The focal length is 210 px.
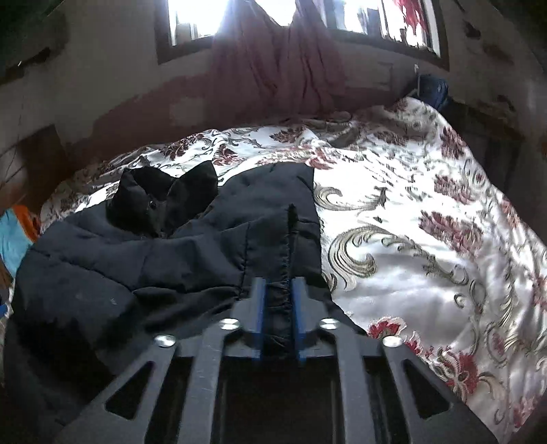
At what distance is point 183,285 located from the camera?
0.536ft

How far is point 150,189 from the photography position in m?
0.338

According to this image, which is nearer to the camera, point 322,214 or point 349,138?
point 322,214

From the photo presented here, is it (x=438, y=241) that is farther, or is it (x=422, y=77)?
(x=422, y=77)

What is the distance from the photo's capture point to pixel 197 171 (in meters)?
0.321

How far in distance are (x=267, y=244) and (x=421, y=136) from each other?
0.886m

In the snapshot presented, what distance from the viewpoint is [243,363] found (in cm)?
6.4

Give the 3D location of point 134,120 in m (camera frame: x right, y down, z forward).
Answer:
(-0.783, -0.604, 0.841)

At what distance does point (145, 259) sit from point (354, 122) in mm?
862

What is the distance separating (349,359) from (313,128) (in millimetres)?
805

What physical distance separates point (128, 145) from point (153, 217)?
3.282 ft

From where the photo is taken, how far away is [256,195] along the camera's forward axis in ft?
0.761

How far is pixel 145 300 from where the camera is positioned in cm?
15.7

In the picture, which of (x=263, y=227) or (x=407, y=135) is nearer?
(x=263, y=227)

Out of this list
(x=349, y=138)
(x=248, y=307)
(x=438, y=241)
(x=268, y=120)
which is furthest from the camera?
(x=268, y=120)

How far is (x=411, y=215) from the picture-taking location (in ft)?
0.842

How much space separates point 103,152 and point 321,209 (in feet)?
4.461

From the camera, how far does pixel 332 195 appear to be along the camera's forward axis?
275mm

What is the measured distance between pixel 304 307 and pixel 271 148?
61.1 centimetres

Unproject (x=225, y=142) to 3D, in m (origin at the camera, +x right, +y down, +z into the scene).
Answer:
(-0.167, -0.286, 0.636)

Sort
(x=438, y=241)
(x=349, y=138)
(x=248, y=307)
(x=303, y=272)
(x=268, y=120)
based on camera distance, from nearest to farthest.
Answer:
(x=248, y=307), (x=303, y=272), (x=438, y=241), (x=349, y=138), (x=268, y=120)

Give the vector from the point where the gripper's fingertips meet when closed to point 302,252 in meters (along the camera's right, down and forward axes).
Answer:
(0.020, -0.018, 0.036)

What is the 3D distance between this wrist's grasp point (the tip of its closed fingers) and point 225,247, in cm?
6.8

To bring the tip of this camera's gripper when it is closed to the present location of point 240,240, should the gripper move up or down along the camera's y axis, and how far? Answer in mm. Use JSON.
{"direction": "up", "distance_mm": 28}

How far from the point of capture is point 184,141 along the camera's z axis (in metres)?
0.706

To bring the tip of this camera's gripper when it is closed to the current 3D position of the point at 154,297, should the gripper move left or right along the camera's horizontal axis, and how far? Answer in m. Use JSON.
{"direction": "left", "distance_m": 0.111}

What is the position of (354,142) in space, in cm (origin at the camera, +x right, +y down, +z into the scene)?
(28.0, -31.2, 66.9)
